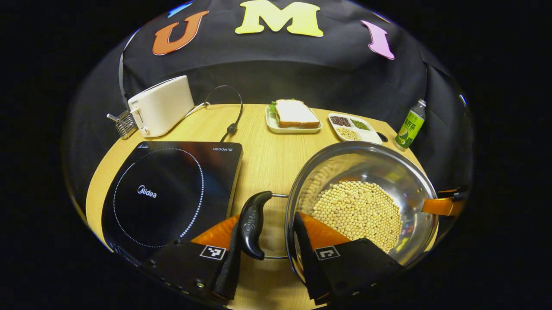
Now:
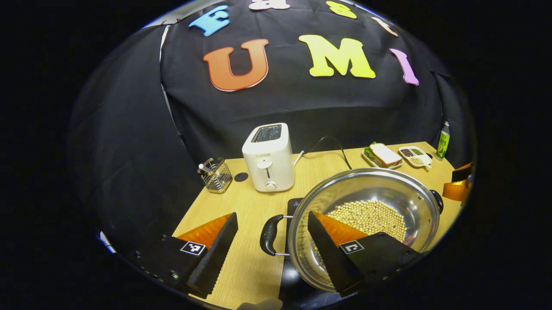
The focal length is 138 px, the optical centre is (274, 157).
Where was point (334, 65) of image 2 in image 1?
[266, 23]
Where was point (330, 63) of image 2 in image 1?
[263, 21]
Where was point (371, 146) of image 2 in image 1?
[279, 101]
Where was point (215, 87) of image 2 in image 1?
[153, 53]
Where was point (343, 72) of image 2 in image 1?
[276, 29]
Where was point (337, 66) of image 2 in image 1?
[271, 23]
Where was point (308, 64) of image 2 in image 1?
[237, 24]
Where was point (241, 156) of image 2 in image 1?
hidden
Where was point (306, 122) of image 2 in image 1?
[222, 75]
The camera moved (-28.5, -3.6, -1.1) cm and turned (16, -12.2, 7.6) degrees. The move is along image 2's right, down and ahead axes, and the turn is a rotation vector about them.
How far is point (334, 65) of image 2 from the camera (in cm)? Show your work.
In image 1: (266, 23)
Lens distortion: too large to triangulate
Depth ≈ 43.0 cm
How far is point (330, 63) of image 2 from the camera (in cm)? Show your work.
In image 1: (263, 21)
Lens distortion: too large to triangulate
Depth ≈ 42.7 cm
